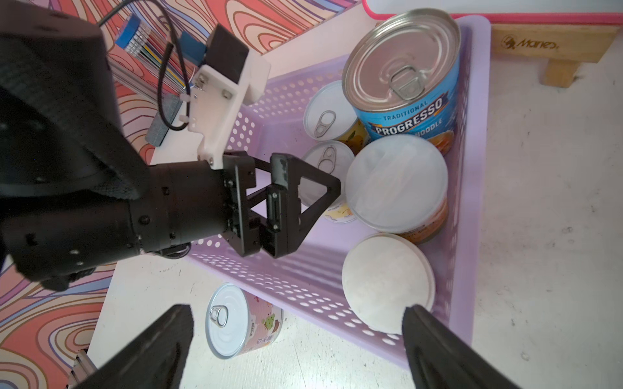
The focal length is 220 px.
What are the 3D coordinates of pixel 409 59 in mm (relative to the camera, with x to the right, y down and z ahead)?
(86, -98, 171)

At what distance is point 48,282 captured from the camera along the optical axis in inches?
5.09

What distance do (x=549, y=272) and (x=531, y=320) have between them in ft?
0.12

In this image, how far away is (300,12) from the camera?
17.54 inches

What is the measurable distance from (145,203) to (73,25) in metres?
0.09

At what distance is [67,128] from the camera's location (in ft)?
0.30

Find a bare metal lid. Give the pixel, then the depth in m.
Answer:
(382,64), 0.183 m

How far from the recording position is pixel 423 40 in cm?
16.8

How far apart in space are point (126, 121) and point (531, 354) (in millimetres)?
955

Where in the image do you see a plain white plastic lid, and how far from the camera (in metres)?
(383,279), 0.167 metres

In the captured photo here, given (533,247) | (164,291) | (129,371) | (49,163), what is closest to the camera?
(129,371)

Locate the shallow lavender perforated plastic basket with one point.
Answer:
(296,286)

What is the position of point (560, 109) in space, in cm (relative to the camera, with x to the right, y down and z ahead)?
(23.6, -7.2, 19.8)

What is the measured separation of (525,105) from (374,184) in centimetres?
17.6

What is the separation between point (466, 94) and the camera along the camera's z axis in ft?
0.56

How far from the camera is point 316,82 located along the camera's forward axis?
0.29 meters

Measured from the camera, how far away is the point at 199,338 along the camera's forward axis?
358 millimetres

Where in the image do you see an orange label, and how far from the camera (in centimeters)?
[428, 226], 17.3 centimeters

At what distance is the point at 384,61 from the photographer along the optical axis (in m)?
0.18

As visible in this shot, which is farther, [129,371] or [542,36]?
[542,36]

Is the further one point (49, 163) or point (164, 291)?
point (164, 291)
